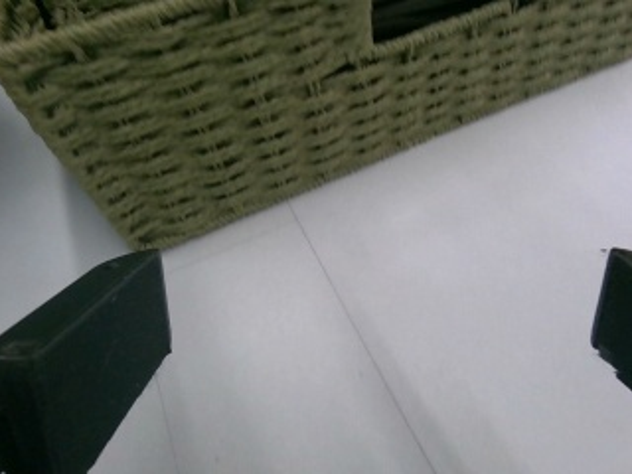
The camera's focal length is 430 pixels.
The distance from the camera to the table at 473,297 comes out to 20.4 cm.
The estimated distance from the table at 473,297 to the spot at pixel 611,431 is 7.5 cm.
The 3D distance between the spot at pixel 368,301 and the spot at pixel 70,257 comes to 16.9 cm.
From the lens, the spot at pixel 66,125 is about 17.4 cm away.
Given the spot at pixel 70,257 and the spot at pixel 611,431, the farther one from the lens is the spot at pixel 70,257.
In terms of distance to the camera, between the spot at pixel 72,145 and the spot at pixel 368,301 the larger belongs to the spot at pixel 368,301.
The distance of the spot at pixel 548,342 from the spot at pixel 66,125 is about 22.3 cm.
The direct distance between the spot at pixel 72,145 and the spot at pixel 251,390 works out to 12.7 cm.
